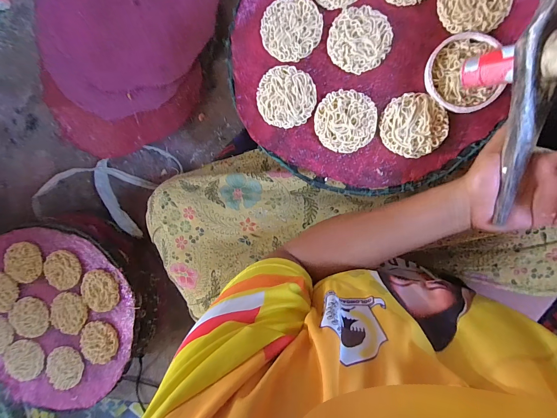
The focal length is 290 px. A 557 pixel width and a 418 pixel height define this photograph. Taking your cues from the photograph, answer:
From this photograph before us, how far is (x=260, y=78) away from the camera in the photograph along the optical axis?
1.262ft

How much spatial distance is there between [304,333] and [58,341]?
1.849ft

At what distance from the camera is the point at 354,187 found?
37.5 cm

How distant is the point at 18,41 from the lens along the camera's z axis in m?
0.630

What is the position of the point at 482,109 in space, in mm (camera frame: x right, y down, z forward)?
(240, -117, 344)

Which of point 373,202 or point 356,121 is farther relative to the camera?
point 373,202

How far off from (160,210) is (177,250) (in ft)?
0.242

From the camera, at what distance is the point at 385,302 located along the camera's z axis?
0.867ft

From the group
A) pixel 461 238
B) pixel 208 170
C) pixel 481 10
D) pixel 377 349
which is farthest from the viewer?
pixel 208 170

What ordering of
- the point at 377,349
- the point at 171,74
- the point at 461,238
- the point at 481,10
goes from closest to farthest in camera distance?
the point at 377,349 < the point at 481,10 < the point at 461,238 < the point at 171,74

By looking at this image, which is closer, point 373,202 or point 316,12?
point 316,12

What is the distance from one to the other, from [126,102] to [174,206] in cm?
29.2

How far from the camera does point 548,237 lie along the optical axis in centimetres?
38.5

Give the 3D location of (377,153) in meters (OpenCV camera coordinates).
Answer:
(0.125, -0.070, 0.369)

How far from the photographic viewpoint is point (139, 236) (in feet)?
2.069

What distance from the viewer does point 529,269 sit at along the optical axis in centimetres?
39.0

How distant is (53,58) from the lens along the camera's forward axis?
62.0 centimetres

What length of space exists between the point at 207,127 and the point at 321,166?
0.328 m

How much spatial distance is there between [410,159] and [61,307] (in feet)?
2.136

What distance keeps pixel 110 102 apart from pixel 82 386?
0.554 m

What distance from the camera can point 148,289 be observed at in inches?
23.78

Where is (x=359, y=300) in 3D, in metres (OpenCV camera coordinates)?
(0.075, 0.084, 0.270)

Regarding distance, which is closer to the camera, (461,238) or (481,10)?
(481,10)
